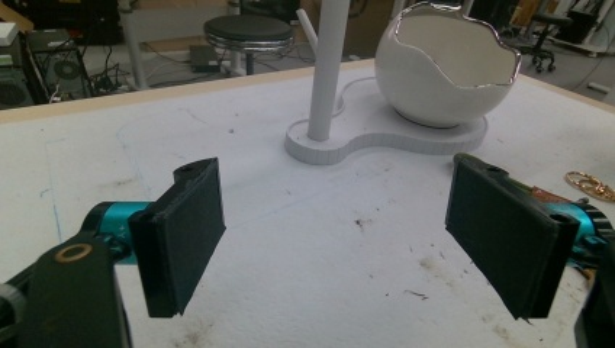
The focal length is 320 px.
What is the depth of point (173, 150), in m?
0.273
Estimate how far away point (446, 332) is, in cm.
16.8
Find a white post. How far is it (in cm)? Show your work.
Pixel: (331, 54)
Opposite edges: (315, 68), (338, 71)
Apparent size = sqrt((338 - 315)^2 + (71 - 68)^2) = 23 px
Physical size: about 1.9 cm
Distance = focal length * physical size / apparent size = 320 * 1.9 / 23 = 26.4 cm
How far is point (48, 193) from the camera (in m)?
0.217
